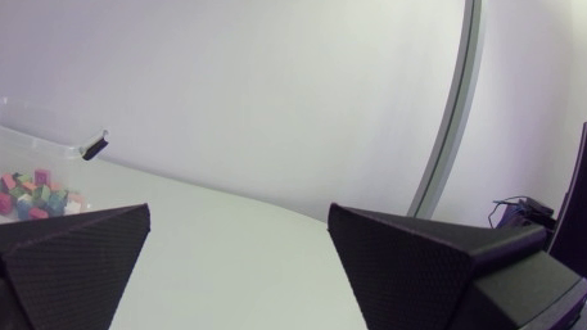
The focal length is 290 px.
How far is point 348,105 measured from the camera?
0.837 m

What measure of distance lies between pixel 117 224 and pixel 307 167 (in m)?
0.803

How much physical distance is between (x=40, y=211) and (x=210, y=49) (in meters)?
0.567

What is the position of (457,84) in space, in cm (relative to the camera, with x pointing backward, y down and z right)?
(-64.8, -19.1, 43.2)

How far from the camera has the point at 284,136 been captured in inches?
32.37

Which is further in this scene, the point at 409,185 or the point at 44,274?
the point at 409,185

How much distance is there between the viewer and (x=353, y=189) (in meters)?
0.928

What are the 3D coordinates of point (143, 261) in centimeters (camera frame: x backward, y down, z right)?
(-41.9, 16.6, -24.0)

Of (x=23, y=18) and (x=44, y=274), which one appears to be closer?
(x=44, y=274)

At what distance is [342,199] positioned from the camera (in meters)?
0.930

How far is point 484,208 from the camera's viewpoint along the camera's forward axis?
3.691ft

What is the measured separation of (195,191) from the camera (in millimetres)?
746

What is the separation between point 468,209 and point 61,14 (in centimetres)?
163.8

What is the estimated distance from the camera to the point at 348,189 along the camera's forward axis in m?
0.923

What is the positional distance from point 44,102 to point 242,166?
0.646 meters

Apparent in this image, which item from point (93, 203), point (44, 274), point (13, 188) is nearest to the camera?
point (44, 274)

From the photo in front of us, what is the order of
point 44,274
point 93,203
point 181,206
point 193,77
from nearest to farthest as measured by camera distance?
point 44,274, point 93,203, point 181,206, point 193,77

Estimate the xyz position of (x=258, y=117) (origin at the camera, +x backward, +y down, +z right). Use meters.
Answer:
(-0.788, -0.130, -0.094)

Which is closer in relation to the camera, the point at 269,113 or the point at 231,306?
the point at 231,306

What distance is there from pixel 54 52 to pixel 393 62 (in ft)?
3.368

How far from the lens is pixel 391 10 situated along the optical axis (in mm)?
777

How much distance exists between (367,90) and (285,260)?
53.9 centimetres

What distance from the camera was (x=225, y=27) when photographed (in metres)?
0.692
